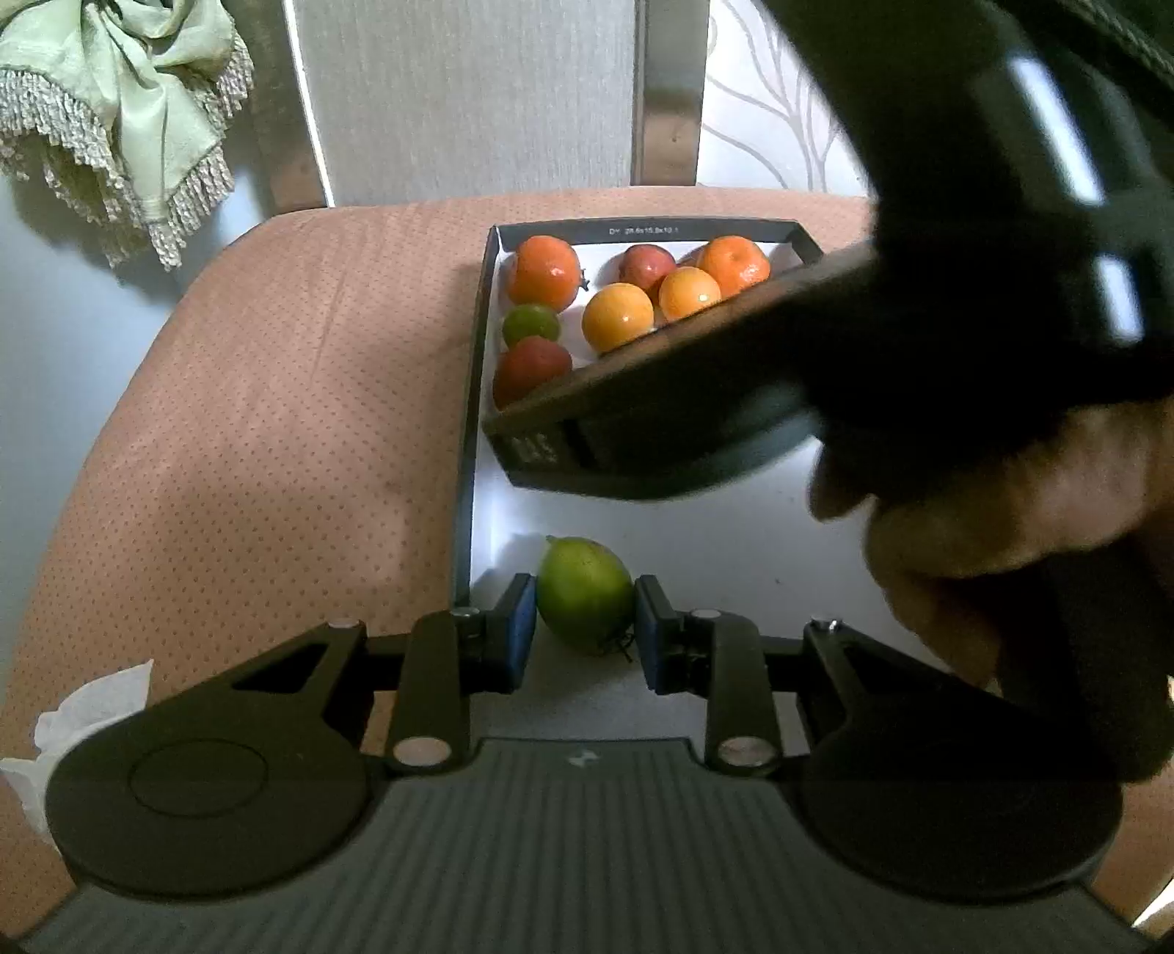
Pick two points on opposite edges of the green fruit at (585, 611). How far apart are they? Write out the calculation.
Actual span ≈ 3.4 cm
Opposite edges: (585, 538), (585, 654)
Apparent span = 654 − 538 = 116 px
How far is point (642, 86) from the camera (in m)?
0.379
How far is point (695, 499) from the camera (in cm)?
20.8
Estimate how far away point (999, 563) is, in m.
0.066
